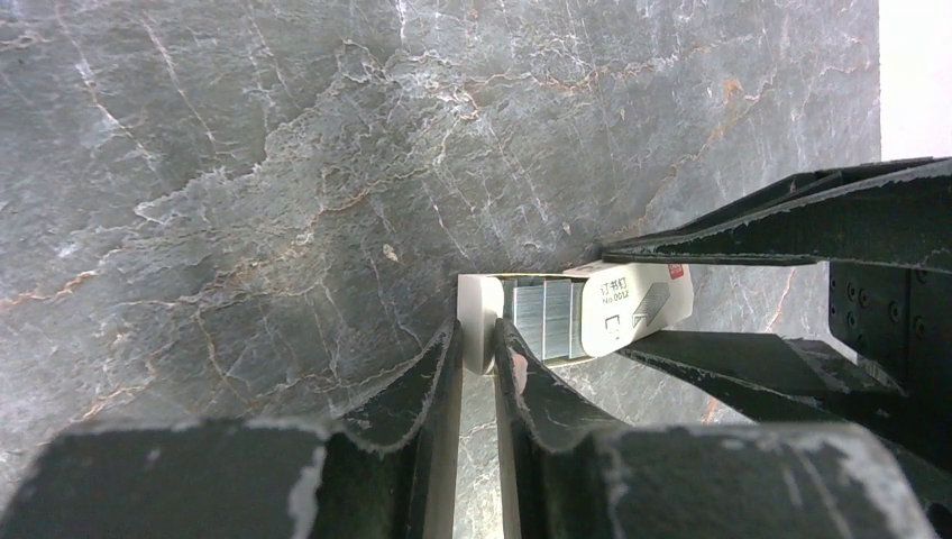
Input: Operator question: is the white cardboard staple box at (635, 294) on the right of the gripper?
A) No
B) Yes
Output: B)
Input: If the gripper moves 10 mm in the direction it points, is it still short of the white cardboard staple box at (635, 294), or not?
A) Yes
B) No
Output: A)
